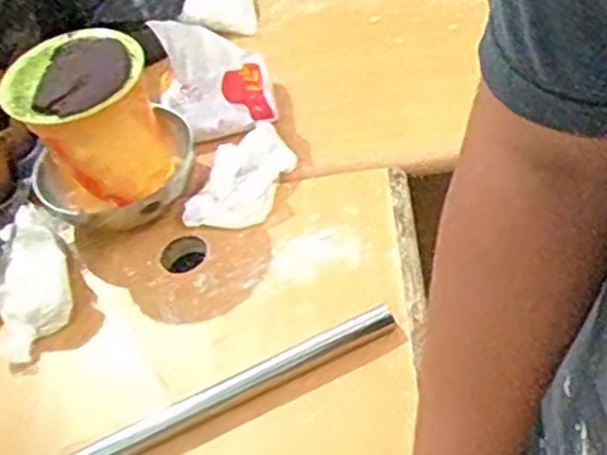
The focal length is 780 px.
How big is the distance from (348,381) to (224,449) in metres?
0.12

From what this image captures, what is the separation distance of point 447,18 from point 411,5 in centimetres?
6.8

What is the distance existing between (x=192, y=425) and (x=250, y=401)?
53mm

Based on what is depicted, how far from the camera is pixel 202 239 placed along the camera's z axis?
833 mm

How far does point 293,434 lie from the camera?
0.68m

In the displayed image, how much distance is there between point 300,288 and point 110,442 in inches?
8.77

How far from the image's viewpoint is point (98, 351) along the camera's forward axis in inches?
29.87

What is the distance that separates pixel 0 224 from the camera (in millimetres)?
877

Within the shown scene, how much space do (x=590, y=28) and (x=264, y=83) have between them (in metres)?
0.67

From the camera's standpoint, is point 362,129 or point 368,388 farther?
point 362,129

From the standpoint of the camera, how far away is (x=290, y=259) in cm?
78.1

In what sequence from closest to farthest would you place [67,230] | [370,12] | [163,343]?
1. [163,343]
2. [67,230]
3. [370,12]

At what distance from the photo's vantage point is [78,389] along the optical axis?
2.448 feet

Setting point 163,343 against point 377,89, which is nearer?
point 163,343

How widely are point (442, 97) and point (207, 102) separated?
276 millimetres

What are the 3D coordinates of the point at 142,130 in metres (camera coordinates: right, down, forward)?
(-0.167, -0.101, 0.817)

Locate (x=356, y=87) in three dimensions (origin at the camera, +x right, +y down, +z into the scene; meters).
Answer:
(0.065, -0.172, 0.954)

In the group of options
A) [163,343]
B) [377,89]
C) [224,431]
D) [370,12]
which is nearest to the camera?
[224,431]

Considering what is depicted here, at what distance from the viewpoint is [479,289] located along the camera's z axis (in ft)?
1.24

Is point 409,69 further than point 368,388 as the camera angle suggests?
Yes

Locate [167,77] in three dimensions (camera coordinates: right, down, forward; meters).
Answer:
(-0.154, -0.169, 0.889)

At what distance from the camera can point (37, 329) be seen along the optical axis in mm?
775

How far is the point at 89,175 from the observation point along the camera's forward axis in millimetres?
804
